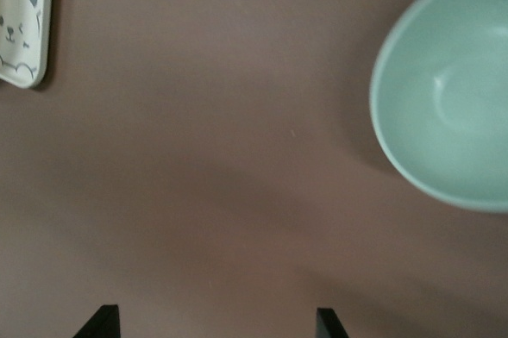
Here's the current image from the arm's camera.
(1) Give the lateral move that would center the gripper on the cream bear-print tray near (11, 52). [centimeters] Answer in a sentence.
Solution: In the left-right direction, the cream bear-print tray is displaced from the claw by 25.4cm to the left.
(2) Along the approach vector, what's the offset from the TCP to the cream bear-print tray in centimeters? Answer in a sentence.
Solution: The forward distance from the fingertips along the gripper's pointing direction to the cream bear-print tray is 24.5cm.
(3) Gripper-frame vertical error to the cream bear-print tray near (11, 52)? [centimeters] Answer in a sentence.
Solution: The up/down offset of the cream bear-print tray near (11, 52) from the tool axis, in the tool frame, is 19.7cm up.
